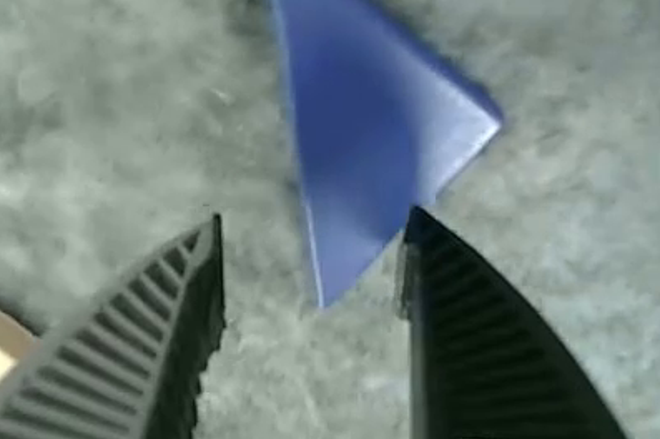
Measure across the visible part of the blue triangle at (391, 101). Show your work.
Real size ≈ 3.0 cm
Opposite edges: (290, 118), (481, 87)
Size in the image = √((481 - 290)² + (118 - 87)²) = 193 px
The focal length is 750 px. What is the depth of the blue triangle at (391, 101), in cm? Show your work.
Distance = focal length · real size / size in the image = 750 · 3.0 / 193 = 11.7 cm
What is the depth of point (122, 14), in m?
0.123
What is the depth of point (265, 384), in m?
0.150
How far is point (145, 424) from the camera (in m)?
0.083
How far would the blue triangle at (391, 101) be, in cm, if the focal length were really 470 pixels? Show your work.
Distance = focal length · real size / size in the image = 470 · 3.0 / 193 = 7.3 cm
